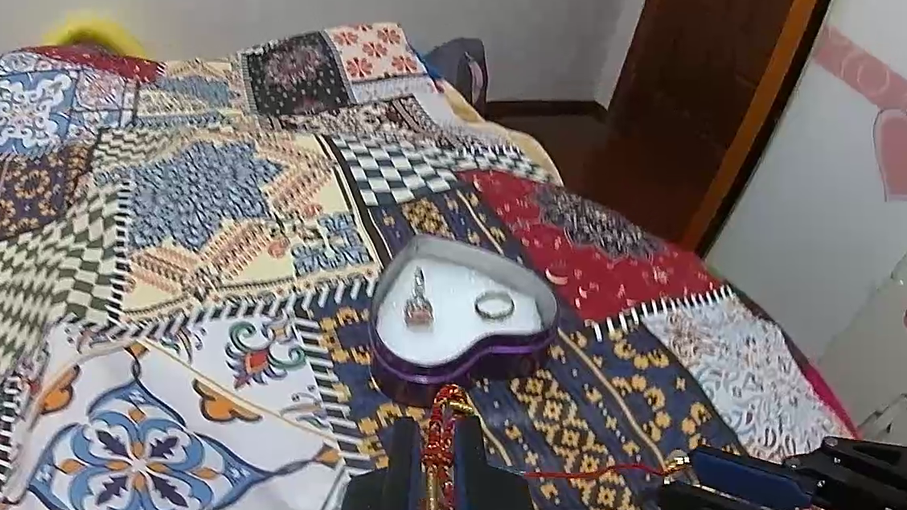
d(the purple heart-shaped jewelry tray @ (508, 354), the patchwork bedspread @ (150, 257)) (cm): 23.8
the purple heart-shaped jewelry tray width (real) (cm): 9.0
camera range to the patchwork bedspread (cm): 28.8
